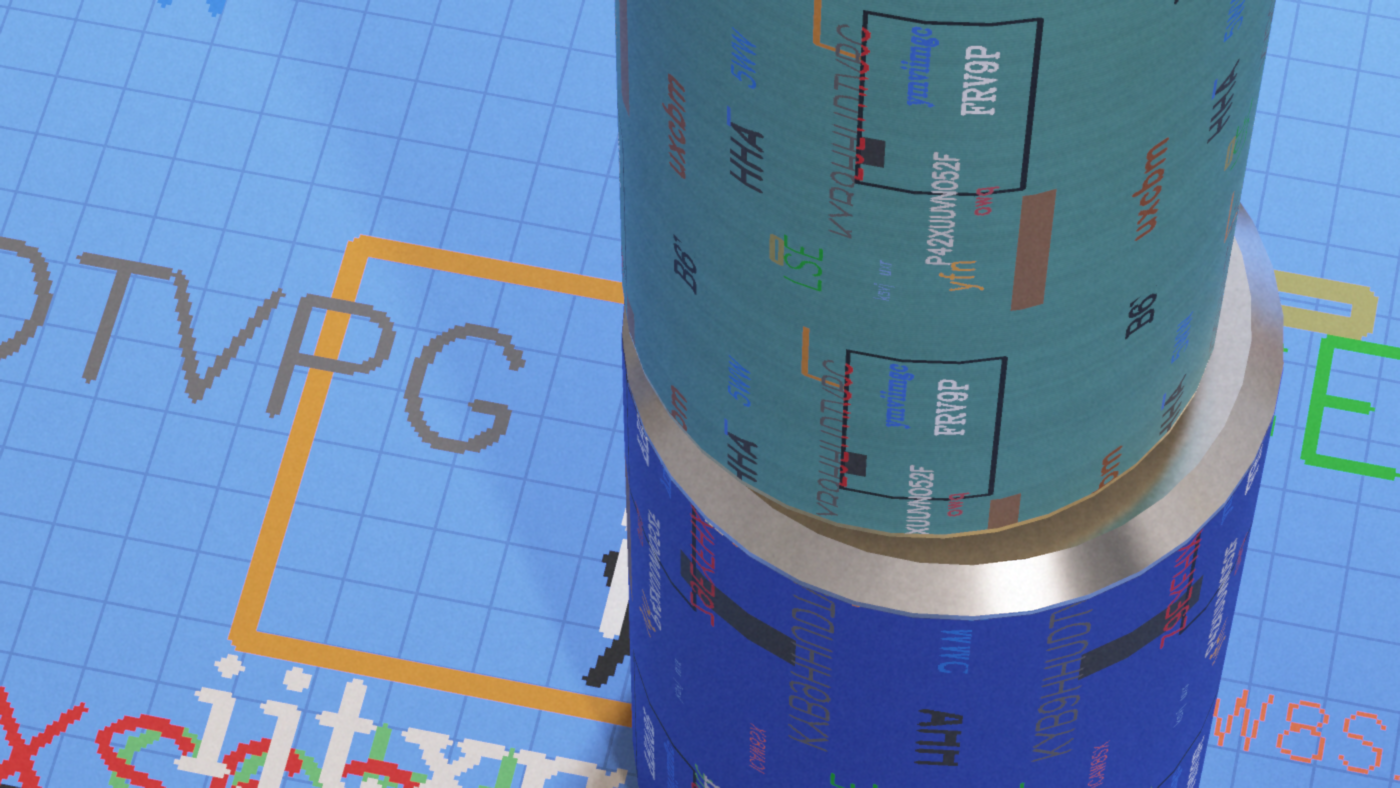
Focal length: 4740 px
depth of the point at (1267, 484) Approx. 25.3 inches
Camera-to-point at (730, 523) range? Approx. 20.3 inches
Estimate depth: the point at (312, 427). Approx. 25.4 inches
How much distance lies between the point at (1187, 767) and the point at (1102, 552), point to point? Approx. 3.0 inches
How far away does the point at (1102, 552) sit from the point where this was shot? Approx. 20.2 inches
i need the depth for the point at (1187, 767) Approx. 22.9 inches
What is the depth value of the point at (611, 559)? Approx. 25.0 inches
